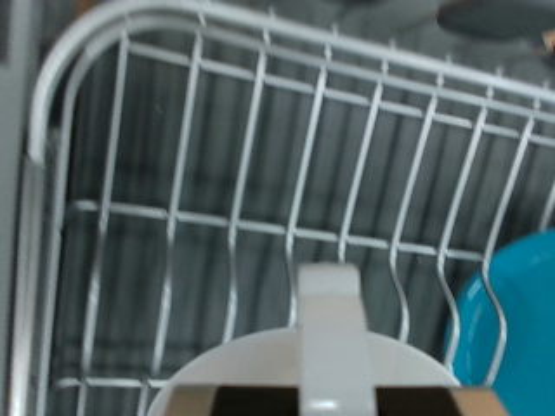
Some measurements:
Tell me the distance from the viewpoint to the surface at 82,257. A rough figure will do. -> Approximately 0.27 m.
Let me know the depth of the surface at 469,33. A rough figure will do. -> The depth is 0.22 m.
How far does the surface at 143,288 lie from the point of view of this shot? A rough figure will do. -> The depth is 0.29 m.
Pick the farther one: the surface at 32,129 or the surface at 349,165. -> I'd go with the surface at 349,165.
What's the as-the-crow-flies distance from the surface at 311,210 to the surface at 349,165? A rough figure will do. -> Close to 0.03 m.
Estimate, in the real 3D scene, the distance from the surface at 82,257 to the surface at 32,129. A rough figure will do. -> They're about 0.12 m apart.
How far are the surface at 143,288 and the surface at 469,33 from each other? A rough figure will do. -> Estimated: 0.20 m.
